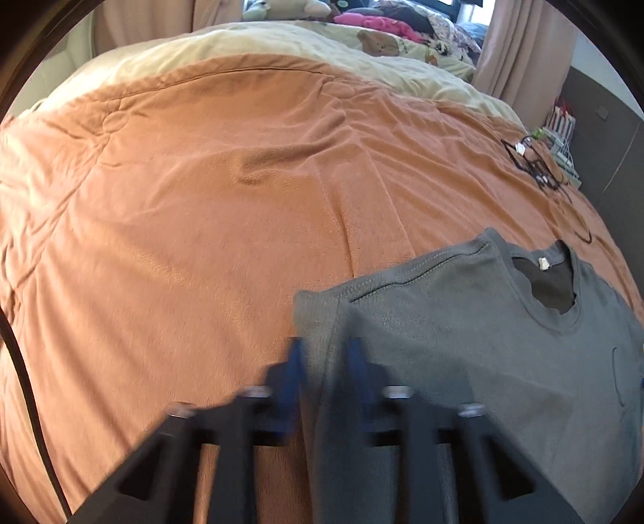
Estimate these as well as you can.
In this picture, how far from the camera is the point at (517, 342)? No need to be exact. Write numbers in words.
Five inches.
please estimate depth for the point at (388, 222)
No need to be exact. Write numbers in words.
Seven inches.
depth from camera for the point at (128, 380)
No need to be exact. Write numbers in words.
Four inches.
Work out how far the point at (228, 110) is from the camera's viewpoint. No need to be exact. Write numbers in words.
Eleven inches.
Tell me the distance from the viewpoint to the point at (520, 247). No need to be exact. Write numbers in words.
Seven inches.
